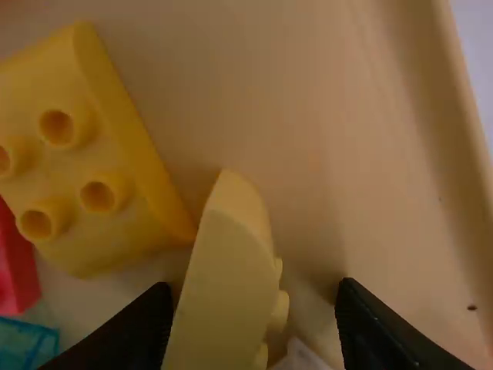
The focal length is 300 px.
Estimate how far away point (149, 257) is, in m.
0.094
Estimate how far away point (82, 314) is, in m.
0.101
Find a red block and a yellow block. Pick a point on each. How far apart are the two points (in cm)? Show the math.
Red block: pixel (19, 283), depth ≈ 9.0 cm
Yellow block: pixel (89, 193), depth ≈ 6.9 cm
Offset across the image ≈ 4.3 cm
Depth offset = 9.0 - 6.9 = 2.1 cm
Distance = sqrt(offset across the image^2 + depth offset^2) = sqrt(4.3^2 + 2.1^2) = 4.8 cm
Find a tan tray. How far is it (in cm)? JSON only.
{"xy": [337, 102], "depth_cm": 7.7}
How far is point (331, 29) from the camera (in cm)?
7.2
